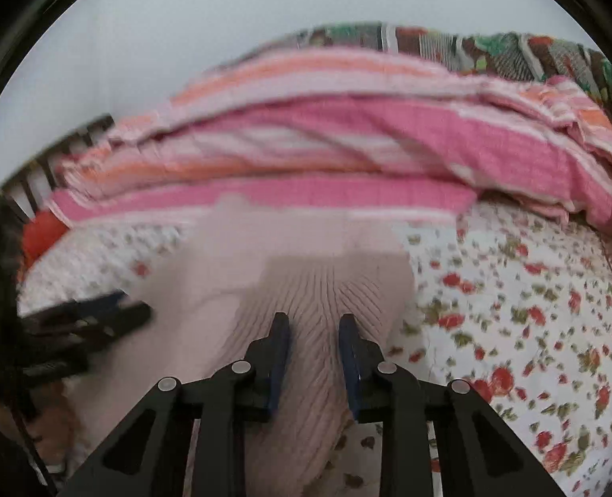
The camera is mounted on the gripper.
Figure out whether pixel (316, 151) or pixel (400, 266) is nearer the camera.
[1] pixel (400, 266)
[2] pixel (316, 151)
1
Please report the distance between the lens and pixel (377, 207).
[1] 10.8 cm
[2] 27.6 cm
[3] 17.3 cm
2
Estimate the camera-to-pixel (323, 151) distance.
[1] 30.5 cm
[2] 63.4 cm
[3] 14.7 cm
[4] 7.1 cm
1
